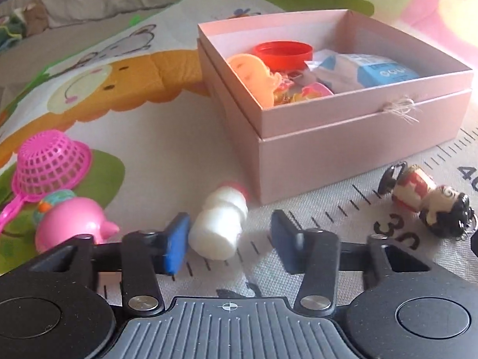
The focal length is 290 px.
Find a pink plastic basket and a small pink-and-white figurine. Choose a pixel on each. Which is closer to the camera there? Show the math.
Pink plastic basket: at (53, 161), depth: about 20.1 cm
Small pink-and-white figurine: at (218, 227), depth: about 14.3 cm
Compare the depths: 14.3 < 20.1
Answer: small pink-and-white figurine
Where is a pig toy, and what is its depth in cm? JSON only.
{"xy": [62, 216], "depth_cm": 14.1}
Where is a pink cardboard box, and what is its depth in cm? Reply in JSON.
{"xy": [294, 149], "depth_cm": 15.9}
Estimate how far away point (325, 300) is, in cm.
6.2
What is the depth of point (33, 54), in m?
0.928
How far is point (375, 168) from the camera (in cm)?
19.3
